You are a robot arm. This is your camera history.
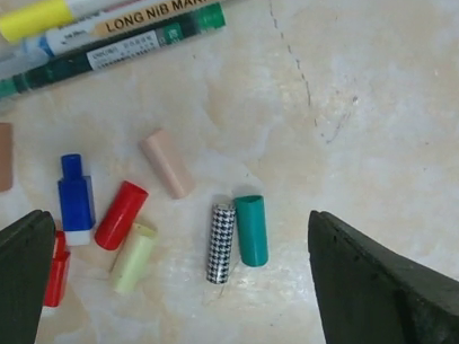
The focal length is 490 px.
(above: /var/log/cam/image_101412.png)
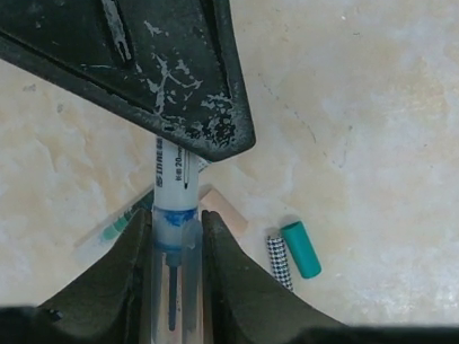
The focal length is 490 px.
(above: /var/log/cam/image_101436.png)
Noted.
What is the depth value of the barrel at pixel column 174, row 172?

11.7 cm.

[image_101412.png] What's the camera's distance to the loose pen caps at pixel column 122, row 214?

21.1 cm.

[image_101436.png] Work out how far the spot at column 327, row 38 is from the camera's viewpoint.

26.3 cm.

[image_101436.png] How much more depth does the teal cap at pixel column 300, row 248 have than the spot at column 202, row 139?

16.3 cm.

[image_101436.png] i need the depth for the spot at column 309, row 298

28.7 cm.

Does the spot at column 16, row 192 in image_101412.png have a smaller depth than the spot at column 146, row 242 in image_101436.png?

No.

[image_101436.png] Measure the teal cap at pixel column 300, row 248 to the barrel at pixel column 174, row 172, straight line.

17.0 cm.

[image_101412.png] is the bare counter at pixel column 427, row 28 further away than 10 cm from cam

Yes.

